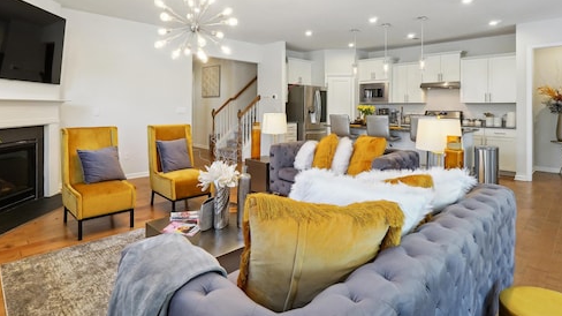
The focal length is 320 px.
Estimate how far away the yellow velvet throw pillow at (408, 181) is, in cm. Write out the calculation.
Edge pixels: (384, 180), (433, 186)
Real size ≈ 23.8 cm
Size in pixels = √((433 − 384)² + (186 − 180)²) = 49 px
Distance from the camera = focal length × real size ÷ size in pixels = 320 × 23.8 ÷ 49 = 155.4 cm
